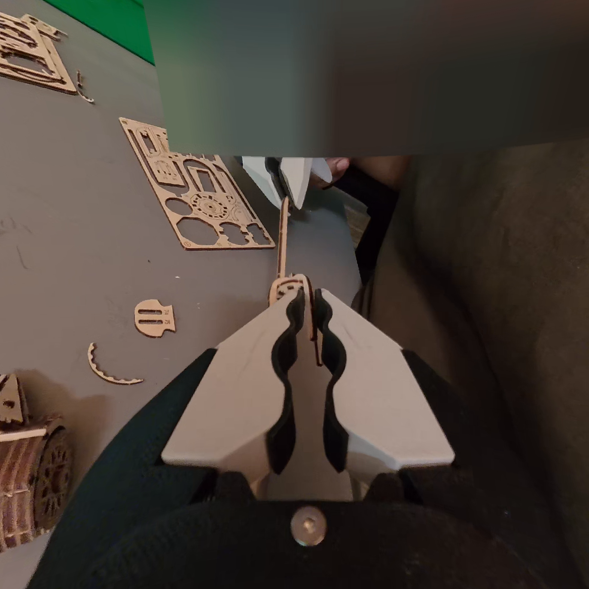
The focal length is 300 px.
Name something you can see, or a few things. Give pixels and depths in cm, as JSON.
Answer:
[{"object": "cut-out sheet", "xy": [204, 198], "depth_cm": 29.4}]

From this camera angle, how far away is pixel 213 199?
301 mm

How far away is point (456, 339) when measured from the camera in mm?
208

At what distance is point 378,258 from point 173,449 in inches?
11.72

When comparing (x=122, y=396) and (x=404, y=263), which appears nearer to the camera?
(x=122, y=396)

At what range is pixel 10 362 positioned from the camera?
0.483 feet

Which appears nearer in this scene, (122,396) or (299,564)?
(299,564)

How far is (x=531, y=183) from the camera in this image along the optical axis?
7.12 inches

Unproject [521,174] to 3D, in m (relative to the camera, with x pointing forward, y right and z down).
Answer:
(0.188, 0.144, -0.075)

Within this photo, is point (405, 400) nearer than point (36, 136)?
Yes

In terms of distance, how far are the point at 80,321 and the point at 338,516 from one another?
0.585ft

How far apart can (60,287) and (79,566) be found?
17.1cm

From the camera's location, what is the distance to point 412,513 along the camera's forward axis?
4.7 centimetres

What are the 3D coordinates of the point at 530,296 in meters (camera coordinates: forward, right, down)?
(0.162, 0.134, 0.001)

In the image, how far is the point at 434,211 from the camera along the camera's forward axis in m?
0.252

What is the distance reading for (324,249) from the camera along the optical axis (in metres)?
0.348

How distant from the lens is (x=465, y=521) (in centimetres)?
4.9

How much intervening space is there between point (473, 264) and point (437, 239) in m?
0.047
